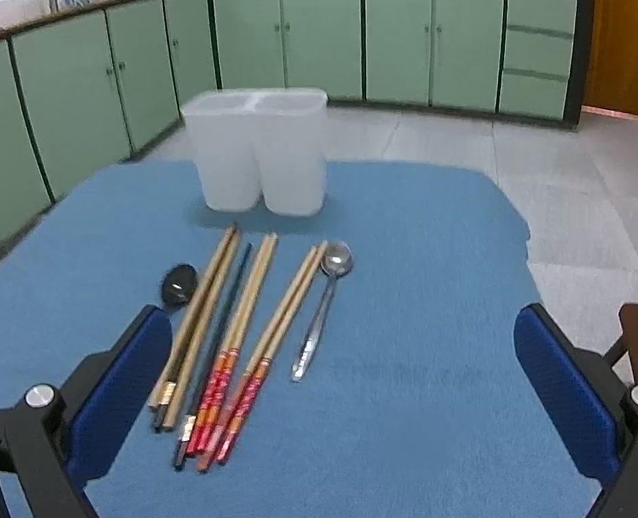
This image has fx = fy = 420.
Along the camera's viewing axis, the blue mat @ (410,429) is 0.25 m out.
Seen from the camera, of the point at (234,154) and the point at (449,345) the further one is the point at (234,154).
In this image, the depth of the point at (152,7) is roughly 1.64 m.
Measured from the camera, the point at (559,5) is 1.46 m away.
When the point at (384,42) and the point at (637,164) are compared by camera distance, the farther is the point at (384,42).
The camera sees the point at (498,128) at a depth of 1.90 m.
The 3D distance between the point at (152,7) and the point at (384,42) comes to 1.21 m.
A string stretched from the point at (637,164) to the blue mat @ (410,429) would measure 2.01 m.
